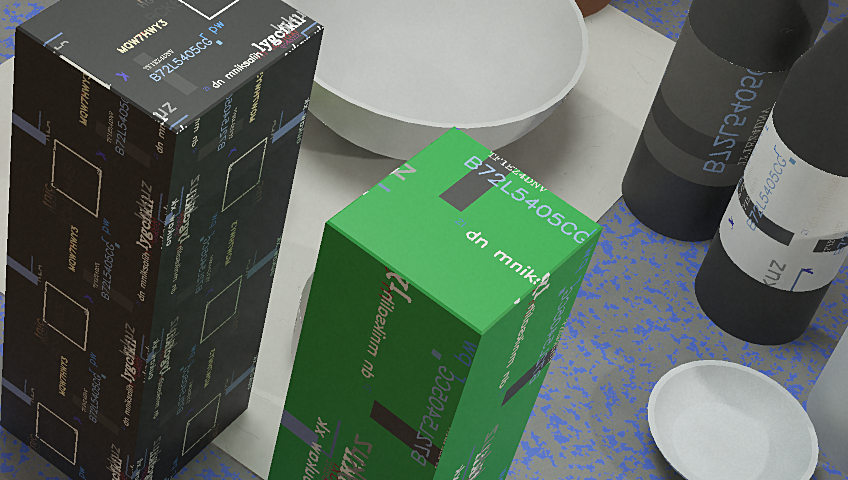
Where along the depth axis is the bowl at pixel x=442, y=68, counting from the camera? I need it in millimeters.
Answer:
Close to 935 mm.
Which would the camera see as farther away: the point at x=835, y=259 or the point at x=402, y=50?
Answer:
The more distant is the point at x=402, y=50.
Which one's nearer, the point at x=687, y=218 or the point at x=823, y=142?
Answer:
That would be the point at x=823, y=142.
